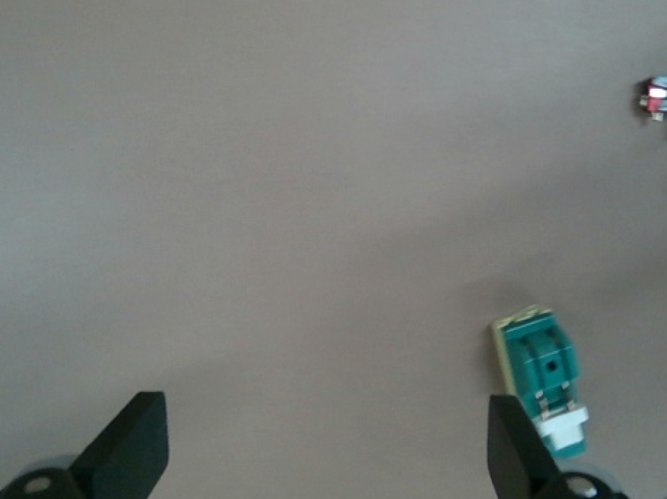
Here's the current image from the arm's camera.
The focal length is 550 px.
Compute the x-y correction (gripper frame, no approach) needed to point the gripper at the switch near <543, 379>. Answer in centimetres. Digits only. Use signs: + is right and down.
(14.7, 8.0)
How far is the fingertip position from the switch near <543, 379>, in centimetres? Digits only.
29.2
